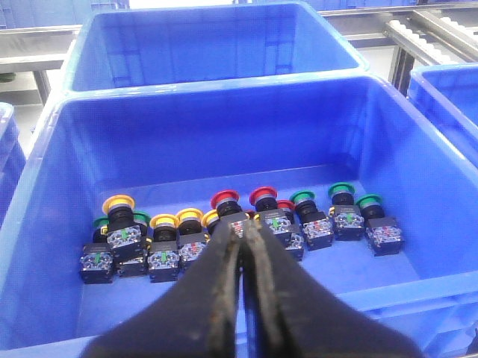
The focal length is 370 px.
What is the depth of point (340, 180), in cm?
57.2
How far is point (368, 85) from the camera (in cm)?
50.1
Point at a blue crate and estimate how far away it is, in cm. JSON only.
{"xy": [125, 48], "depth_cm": 73.7}
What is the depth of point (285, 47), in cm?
78.6
